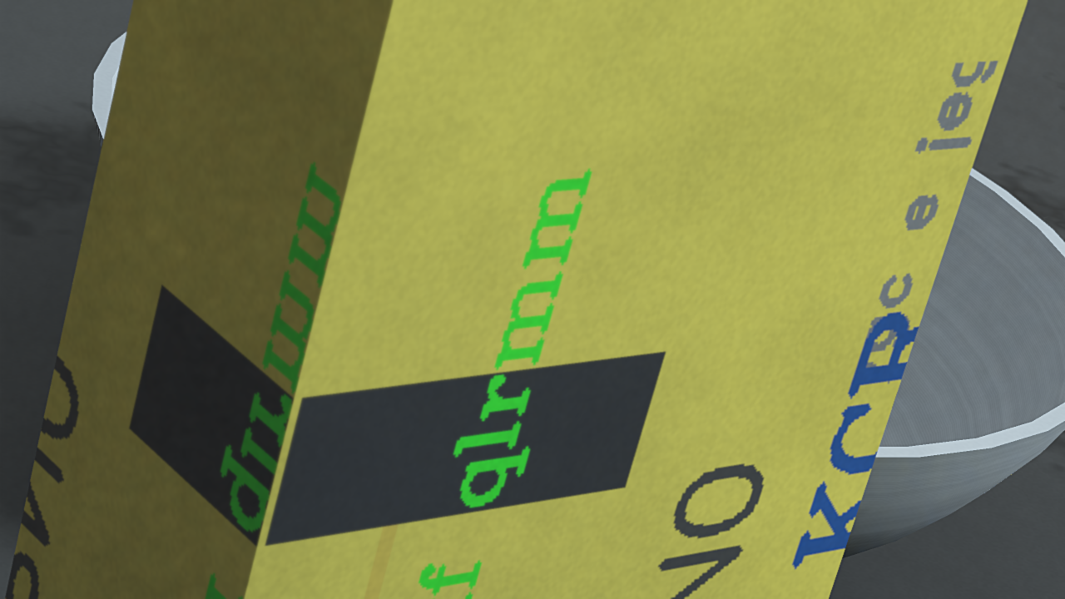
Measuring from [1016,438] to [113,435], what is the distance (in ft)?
0.662

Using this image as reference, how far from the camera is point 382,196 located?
29.9cm

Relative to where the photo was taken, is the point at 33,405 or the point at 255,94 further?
the point at 33,405

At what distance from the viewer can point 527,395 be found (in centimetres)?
32.5

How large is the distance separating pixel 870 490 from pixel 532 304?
0.174 meters

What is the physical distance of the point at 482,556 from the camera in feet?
1.092

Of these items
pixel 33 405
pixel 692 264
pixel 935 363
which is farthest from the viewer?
pixel 935 363

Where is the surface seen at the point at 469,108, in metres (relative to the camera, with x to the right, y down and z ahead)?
(-0.006, -0.017, 0.301)

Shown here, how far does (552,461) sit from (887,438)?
9.60 inches

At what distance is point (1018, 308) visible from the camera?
22.51 inches

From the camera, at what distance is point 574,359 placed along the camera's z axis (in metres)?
0.327

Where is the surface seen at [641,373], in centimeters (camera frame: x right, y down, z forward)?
(1.1, 0.7, 33.4)

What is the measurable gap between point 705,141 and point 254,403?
5.2 cm

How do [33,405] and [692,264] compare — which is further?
[33,405]

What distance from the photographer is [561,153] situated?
312 mm

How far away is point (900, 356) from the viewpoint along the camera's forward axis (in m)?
0.361

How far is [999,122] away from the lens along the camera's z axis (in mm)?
782

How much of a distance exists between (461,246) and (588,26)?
24mm

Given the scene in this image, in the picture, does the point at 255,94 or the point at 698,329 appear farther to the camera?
the point at 698,329

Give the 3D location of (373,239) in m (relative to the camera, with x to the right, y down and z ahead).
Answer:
(-0.015, -0.006, 0.301)

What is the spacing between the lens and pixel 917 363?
1.905ft

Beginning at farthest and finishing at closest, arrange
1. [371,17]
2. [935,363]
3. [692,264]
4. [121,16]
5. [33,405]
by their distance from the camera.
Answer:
[121,16], [935,363], [33,405], [692,264], [371,17]
